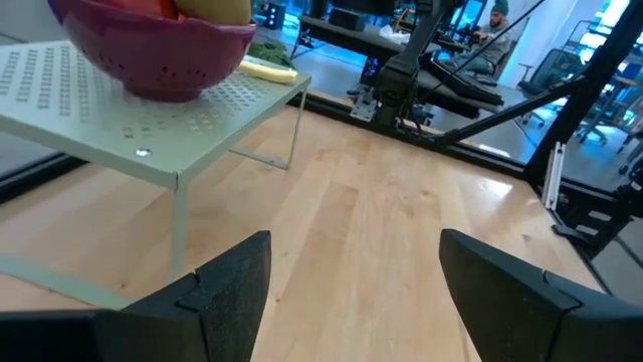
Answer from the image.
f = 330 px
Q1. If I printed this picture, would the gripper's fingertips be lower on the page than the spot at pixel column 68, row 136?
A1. Yes.

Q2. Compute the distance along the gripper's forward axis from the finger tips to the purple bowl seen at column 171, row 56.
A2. Looks like 13.9 centimeters.

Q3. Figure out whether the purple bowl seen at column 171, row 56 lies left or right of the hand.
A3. Should be left.

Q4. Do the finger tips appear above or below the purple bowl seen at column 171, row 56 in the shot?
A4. The finger tips appear below the purple bowl seen at column 171, row 56 in the shot.

